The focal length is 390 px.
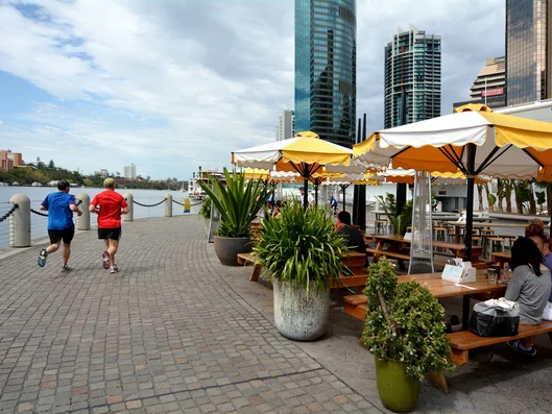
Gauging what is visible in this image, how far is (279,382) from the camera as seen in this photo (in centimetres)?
336

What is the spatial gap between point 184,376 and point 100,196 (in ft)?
17.2

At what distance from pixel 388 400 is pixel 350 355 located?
1111 millimetres

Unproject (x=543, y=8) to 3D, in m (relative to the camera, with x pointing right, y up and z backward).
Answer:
(51.67, 38.34, -74.14)

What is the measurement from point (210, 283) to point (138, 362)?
3.39 m

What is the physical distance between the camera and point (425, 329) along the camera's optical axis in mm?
2777

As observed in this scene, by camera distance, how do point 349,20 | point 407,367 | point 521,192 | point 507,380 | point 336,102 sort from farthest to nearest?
point 349,20 → point 336,102 → point 521,192 → point 507,380 → point 407,367

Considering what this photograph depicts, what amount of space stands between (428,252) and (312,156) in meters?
2.80

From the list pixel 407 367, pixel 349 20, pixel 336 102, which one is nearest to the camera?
pixel 407 367

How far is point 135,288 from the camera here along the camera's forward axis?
21.6ft

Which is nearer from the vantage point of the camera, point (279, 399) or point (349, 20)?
point (279, 399)

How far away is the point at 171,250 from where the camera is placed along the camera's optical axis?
10843mm

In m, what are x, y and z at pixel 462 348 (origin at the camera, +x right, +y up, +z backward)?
(1.52, -1.15, -3.12)

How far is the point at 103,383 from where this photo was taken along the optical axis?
3.27m

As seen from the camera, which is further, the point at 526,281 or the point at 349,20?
the point at 349,20

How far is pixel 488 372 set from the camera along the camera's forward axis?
3654 mm

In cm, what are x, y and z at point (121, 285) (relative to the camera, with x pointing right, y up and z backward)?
(-266, -135, -679)

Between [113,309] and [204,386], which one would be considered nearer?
[204,386]

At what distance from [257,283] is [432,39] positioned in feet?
71.4

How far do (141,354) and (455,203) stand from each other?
100ft

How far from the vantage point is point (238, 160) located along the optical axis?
7695mm

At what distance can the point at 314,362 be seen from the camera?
380 cm

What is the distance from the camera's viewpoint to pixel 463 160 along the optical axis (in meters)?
6.38
